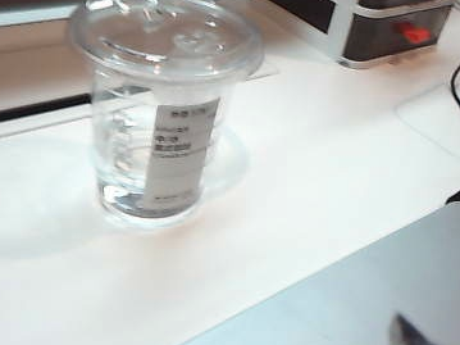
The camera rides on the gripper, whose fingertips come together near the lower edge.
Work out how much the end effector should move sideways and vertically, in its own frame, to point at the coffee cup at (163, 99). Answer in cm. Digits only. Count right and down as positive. [-1.6, 4.6]
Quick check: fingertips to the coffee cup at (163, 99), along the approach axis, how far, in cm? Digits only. 16.7
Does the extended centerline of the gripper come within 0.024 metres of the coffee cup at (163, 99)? no
